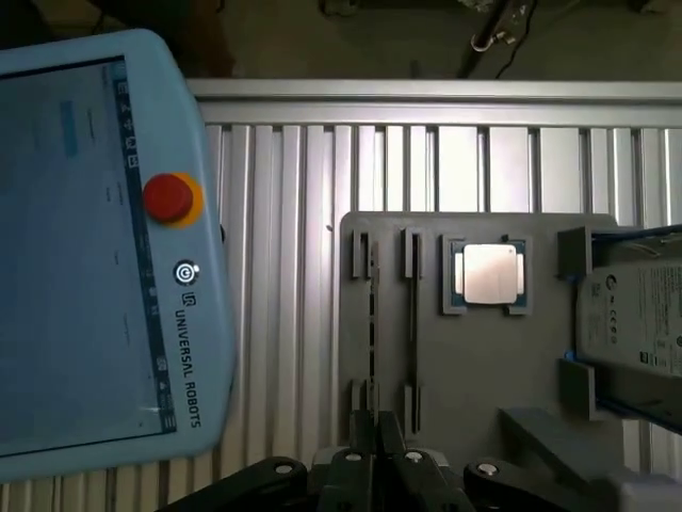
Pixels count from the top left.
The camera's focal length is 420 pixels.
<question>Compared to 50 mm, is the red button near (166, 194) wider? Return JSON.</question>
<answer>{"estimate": false}</answer>
